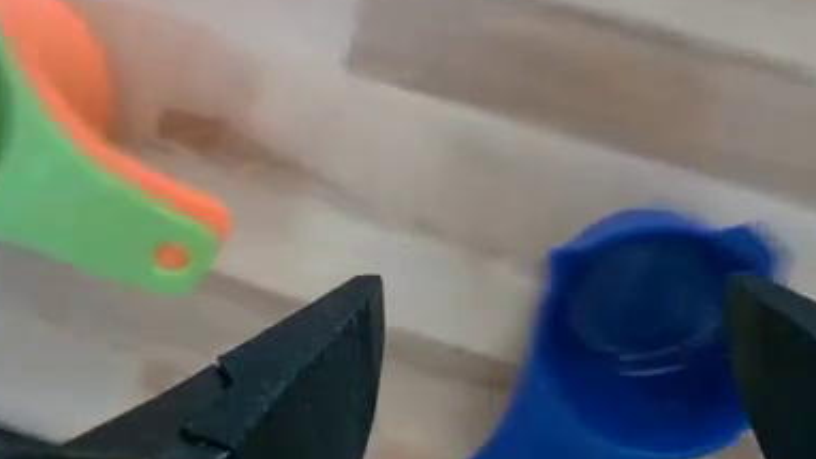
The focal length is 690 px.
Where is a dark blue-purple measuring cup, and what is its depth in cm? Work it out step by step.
Location: (622, 408)
Endpoints: (531, 344), (733, 441)
Span in pixels = √((733 - 531)² + (441 - 344)²) = 224 px
Physical span ≈ 6.7 cm
Depth = focal length × physical span / span in pixels = 690 × 6.7 / 224 = 20.6 cm
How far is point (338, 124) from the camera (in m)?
0.251
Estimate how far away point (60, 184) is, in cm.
20.5
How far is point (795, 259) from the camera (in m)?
0.245
